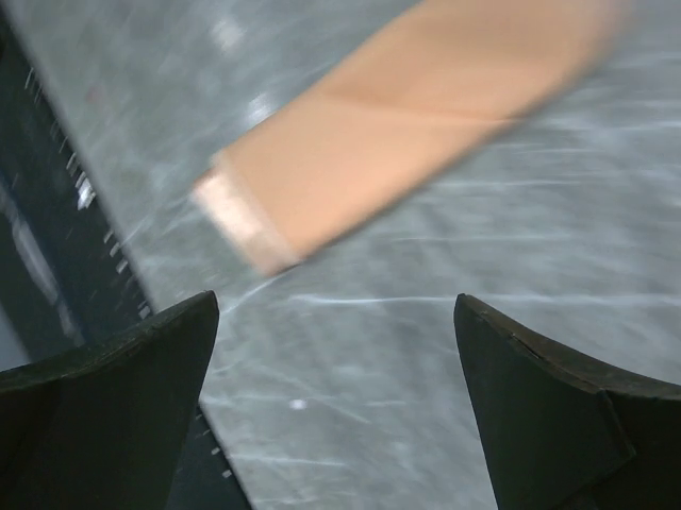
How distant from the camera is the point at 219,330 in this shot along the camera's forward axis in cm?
31.0

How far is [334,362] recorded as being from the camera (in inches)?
11.79

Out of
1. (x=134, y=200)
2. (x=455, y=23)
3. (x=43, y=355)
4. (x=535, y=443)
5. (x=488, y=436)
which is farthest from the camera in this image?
(x=43, y=355)

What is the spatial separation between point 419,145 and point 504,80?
5.9 centimetres

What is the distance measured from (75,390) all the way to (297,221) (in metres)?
0.192

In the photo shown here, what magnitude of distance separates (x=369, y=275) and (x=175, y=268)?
0.474 feet

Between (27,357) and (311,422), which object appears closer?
(311,422)

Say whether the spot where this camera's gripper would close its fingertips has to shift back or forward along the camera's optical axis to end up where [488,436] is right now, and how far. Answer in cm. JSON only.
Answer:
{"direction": "back", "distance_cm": 3.5}

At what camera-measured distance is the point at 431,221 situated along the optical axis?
0.274m

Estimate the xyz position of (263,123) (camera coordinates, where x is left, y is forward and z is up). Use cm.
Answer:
(5.3, 25.9, 8.0)

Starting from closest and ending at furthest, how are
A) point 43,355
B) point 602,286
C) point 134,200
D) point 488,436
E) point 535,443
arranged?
point 535,443, point 488,436, point 602,286, point 134,200, point 43,355

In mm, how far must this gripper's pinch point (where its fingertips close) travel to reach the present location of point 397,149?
132

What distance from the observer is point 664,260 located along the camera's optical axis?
25.6cm

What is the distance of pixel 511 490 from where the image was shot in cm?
9.9

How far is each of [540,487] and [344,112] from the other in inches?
8.48

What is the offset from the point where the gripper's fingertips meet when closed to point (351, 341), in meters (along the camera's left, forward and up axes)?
(-0.007, 0.146, -0.044)

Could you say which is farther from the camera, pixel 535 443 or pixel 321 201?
pixel 321 201

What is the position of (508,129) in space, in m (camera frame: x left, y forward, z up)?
(-0.099, 0.259, 0.077)

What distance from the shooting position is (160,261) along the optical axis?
309 mm

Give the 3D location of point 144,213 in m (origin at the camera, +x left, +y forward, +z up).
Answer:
(0.150, 0.306, 0.029)

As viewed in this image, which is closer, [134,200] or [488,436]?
[488,436]

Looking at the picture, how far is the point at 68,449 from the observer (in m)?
0.073

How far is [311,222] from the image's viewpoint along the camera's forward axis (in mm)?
260

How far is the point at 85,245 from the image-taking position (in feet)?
1.036

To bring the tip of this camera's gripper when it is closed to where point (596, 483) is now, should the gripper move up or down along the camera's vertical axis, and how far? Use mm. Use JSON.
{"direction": "down", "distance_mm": 19}

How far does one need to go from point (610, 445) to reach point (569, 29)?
8.91 inches

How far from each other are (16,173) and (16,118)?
4.1 cm
